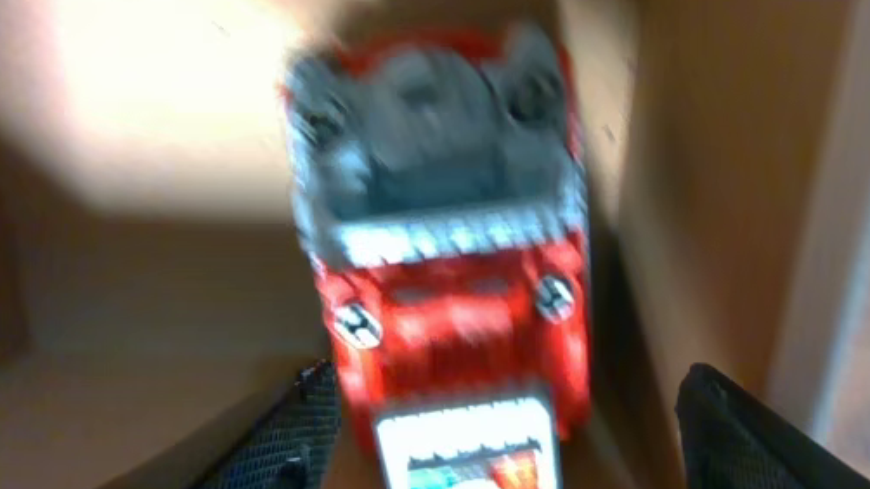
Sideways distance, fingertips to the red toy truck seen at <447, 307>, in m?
Left 0.011 m
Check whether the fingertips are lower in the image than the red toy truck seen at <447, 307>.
Yes
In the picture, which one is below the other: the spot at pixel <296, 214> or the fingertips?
The fingertips
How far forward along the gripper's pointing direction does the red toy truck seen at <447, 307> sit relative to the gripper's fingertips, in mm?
~21 mm
